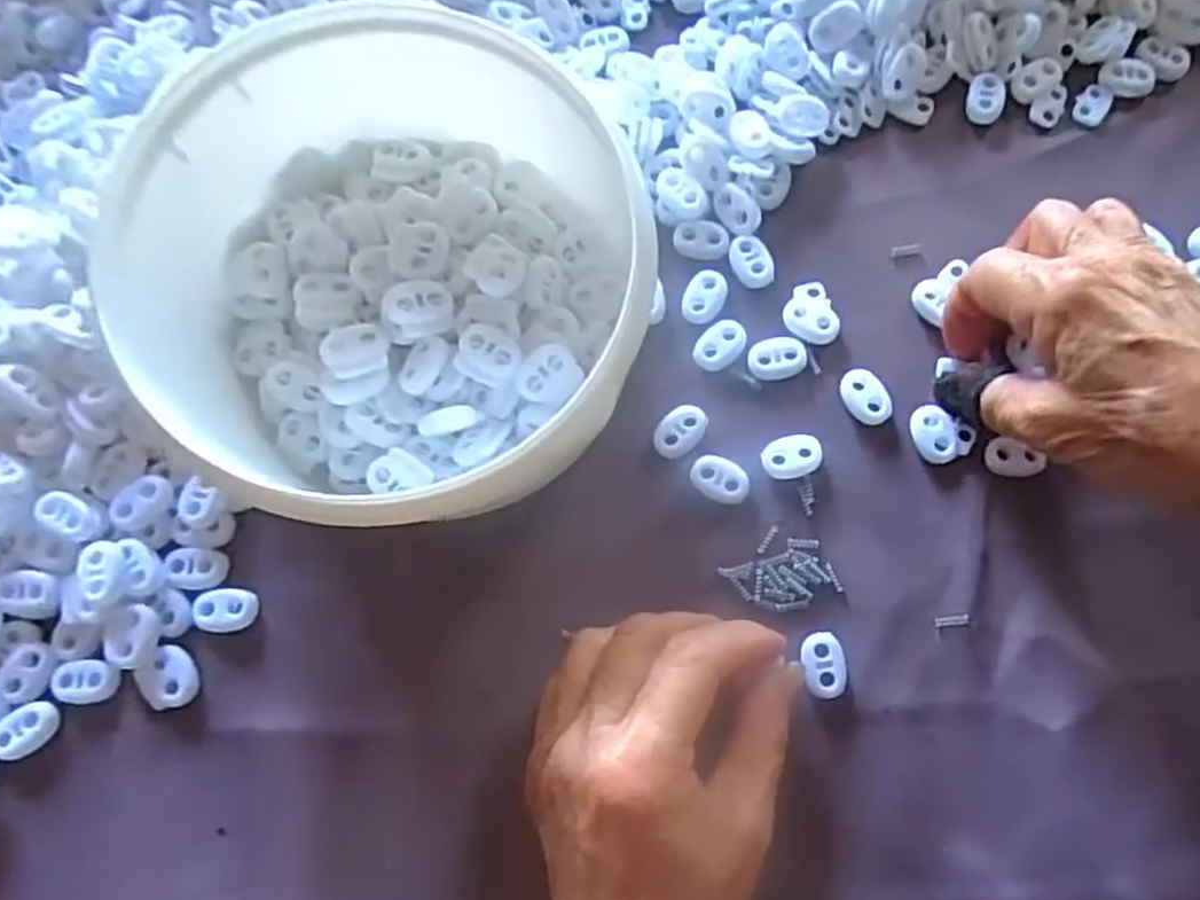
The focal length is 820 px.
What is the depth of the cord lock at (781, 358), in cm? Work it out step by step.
Edges: (746, 358), (809, 358)
Real span ≈ 2.4 cm
Span in the image = 809 - 746 = 63 px
Distance = focal length · real span / span in the image = 820 · 2.4 / 63 = 31.2 cm
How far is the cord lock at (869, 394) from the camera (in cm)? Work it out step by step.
Edges: (851, 369), (880, 425)
Real span ≈ 2.4 cm
Span in the image = √((880 - 851)² + (425 - 369)²) = 63 px
Distance = focal length · real span / span in the image = 820 · 2.4 / 63 = 31.2 cm
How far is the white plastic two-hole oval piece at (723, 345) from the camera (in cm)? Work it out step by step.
Edges: (700, 367), (741, 325)
Real span ≈ 2.3 cm
Span in the image = √((741 - 700)² + (367 - 325)²) = 59 px
Distance = focal length · real span / span in the image = 820 · 2.3 / 59 = 32.0 cm
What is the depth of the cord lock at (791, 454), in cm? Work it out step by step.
Edges: (760, 457), (823, 457)
Real span ≈ 2.4 cm
Span in the image = 823 - 760 = 63 px
Distance = focal length · real span / span in the image = 820 · 2.4 / 63 = 31.2 cm
